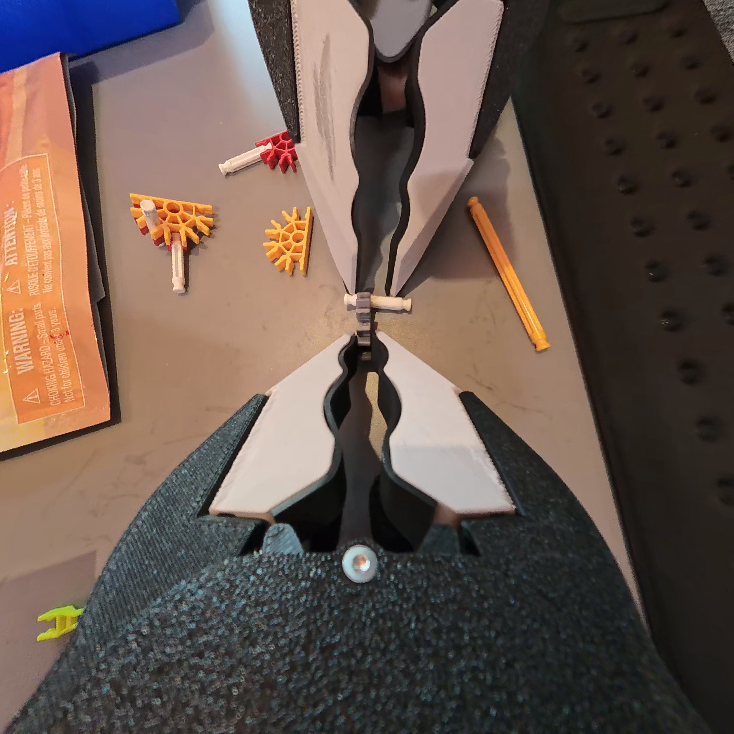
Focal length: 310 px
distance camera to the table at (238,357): 0.159 meters
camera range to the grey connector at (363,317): 0.145 meters
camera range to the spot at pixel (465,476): 0.070 meters
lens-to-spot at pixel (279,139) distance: 0.180 meters
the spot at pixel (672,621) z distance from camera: 0.112 meters
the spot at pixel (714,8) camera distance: 1.045 meters
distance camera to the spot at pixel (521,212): 0.162 meters
